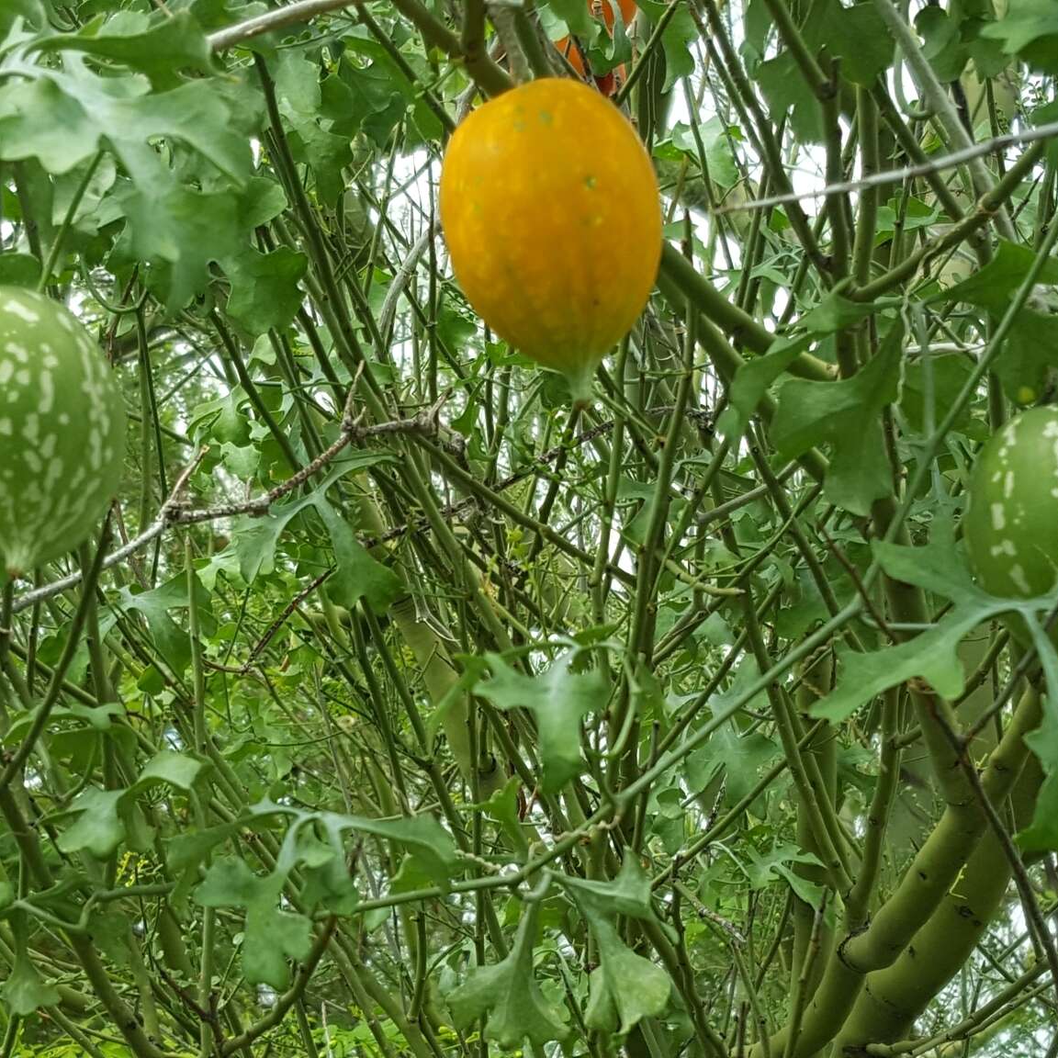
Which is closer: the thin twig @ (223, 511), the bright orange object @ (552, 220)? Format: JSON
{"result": "bright orange object"}
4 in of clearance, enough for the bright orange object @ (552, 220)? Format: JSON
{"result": true}
